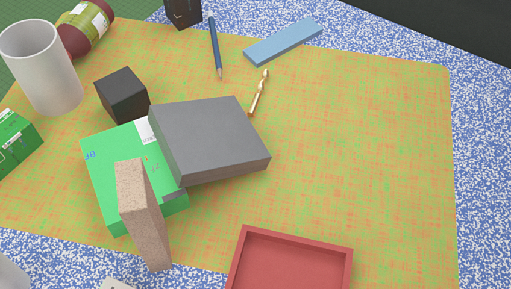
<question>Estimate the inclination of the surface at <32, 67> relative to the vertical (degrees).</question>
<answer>0°.</answer>
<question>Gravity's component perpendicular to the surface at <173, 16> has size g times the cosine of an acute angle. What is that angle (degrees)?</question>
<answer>89°.</answer>
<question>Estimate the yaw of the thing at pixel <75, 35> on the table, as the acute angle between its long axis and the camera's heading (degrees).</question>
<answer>19°.</answer>
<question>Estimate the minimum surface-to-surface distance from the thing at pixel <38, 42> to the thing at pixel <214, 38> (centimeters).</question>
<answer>17.9 cm.</answer>
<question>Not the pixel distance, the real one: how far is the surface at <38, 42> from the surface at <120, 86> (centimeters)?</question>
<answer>12.1 cm.</answer>
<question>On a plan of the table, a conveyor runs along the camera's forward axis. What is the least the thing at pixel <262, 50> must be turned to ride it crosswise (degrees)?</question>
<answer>37°.</answer>
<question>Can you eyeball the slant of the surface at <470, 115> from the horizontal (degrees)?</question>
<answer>0°.</answer>
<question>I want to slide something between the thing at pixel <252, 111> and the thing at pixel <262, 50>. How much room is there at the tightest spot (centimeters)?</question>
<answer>1.4 cm.</answer>
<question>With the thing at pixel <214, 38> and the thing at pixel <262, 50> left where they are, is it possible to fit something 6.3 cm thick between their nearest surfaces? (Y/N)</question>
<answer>N.</answer>
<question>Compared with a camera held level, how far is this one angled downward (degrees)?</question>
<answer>55°.</answer>
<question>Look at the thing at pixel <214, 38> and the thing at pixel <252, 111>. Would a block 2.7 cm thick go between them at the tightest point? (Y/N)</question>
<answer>Y.</answer>
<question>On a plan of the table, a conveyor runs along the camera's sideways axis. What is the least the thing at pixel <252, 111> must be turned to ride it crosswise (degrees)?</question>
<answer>16°.</answer>
